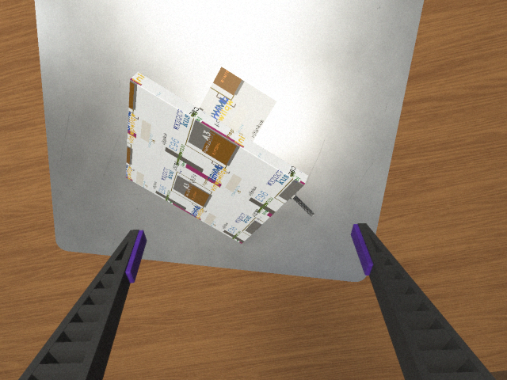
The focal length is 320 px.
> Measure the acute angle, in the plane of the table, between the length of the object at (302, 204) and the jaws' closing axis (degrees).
46°.
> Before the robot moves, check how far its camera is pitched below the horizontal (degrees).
74°.
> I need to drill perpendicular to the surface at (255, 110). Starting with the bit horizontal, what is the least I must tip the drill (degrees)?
90°.
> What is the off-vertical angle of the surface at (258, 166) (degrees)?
49°.
